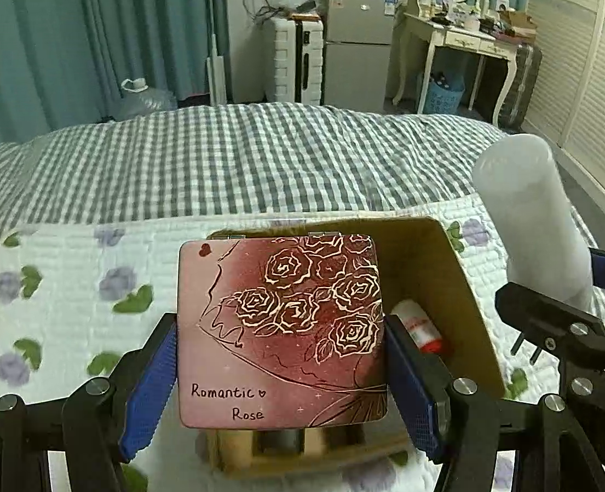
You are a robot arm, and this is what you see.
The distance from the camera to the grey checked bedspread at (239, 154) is 471 mm.
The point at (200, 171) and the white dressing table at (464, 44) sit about 1951 mm from each other.
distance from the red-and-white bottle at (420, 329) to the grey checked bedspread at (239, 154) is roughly 340 mm
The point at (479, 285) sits 378 mm from the camera.
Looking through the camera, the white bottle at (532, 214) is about 86 mm away.
